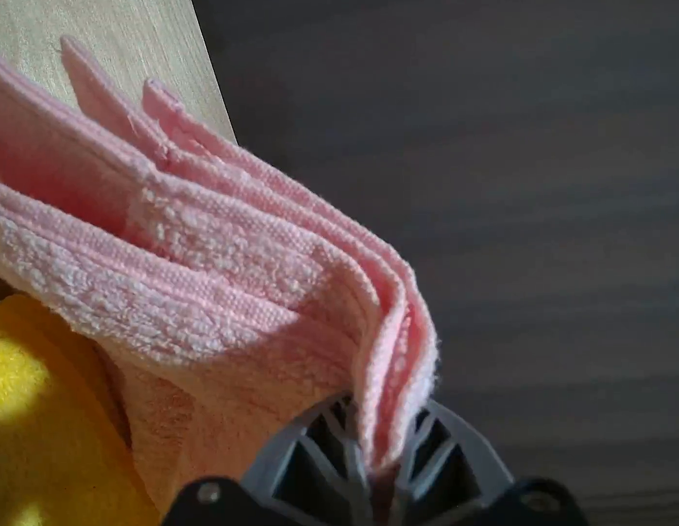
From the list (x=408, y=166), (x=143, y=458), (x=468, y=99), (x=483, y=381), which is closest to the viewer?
(x=143, y=458)

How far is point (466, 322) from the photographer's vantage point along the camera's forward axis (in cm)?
99.8

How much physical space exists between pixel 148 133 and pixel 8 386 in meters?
0.089

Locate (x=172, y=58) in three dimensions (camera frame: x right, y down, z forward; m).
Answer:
(-0.112, -0.136, 0.311)

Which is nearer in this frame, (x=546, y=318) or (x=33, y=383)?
(x=33, y=383)

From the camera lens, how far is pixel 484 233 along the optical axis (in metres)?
0.901

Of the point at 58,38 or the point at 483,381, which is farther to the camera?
the point at 483,381

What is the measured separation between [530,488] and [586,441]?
46.36 inches

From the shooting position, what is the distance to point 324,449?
10.5 cm

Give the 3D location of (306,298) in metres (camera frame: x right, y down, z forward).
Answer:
(-0.010, 0.010, 0.138)

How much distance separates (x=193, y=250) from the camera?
0.447 feet

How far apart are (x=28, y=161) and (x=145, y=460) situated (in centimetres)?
11.7

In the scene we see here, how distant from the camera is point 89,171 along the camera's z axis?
137mm

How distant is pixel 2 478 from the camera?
0.134 metres

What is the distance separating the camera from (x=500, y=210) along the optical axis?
2.860 feet

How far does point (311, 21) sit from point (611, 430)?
3.571 ft

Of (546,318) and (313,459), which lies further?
(546,318)

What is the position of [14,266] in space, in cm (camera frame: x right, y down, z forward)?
(-9.0, 0.1, 12.7)

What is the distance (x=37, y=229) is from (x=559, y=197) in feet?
2.830

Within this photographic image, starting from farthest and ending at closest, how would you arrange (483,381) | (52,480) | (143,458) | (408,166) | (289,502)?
(483,381), (408,166), (143,458), (52,480), (289,502)

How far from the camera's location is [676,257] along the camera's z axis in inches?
31.80

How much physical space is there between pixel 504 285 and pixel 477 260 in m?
0.079

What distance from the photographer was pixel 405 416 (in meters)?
0.108
